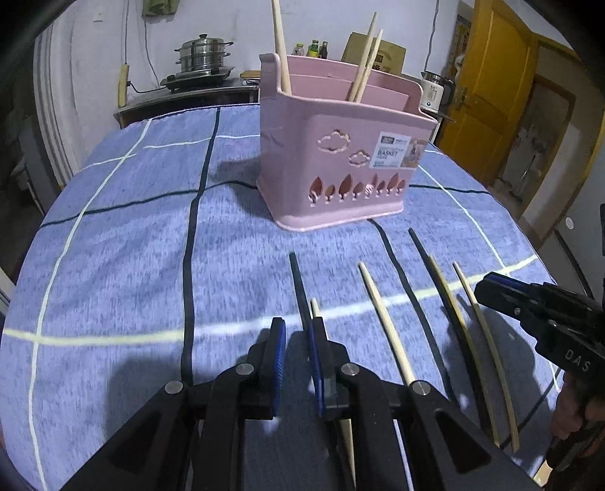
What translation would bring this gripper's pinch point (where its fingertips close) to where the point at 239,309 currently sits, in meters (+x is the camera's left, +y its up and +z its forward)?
(0.038, 0.006, 0.012)

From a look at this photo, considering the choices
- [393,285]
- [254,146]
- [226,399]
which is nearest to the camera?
[226,399]

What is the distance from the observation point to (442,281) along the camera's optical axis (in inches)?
6.93

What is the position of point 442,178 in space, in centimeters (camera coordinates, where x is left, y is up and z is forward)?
(-24.1, 14.6, 31.9)

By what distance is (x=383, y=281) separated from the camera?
17.0 cm

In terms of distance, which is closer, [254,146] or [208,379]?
[208,379]

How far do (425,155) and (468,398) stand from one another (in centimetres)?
43.1

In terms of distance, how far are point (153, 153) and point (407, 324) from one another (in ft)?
1.26

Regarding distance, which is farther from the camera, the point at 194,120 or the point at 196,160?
the point at 194,120

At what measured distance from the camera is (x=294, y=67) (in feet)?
0.51

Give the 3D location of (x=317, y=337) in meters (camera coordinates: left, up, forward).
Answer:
(-0.008, -0.033, 0.100)

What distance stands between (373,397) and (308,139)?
14.5cm

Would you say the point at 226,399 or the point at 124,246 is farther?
the point at 124,246

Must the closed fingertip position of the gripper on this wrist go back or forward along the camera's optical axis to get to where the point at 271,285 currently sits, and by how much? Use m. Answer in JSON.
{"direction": "forward", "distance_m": 0.026}

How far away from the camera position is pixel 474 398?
11.3 centimetres

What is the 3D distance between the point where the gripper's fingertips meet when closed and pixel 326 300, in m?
0.03

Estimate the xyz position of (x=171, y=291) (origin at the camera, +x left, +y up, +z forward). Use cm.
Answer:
(8.9, -1.9, 14.2)

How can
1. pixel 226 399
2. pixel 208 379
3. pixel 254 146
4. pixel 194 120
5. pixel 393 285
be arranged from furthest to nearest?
pixel 194 120 → pixel 254 146 → pixel 393 285 → pixel 208 379 → pixel 226 399

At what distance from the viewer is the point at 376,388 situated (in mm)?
66

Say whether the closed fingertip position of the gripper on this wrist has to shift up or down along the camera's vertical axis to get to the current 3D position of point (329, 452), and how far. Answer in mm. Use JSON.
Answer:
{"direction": "down", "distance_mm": 67}

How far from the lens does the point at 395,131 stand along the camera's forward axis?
0.491 ft

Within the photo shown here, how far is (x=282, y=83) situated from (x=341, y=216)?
0.12 m

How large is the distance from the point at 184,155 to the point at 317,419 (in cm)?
32.7

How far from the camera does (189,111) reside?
370mm

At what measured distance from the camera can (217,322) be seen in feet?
0.44

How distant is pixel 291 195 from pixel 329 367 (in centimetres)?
13.3

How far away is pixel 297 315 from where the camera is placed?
5.73 inches
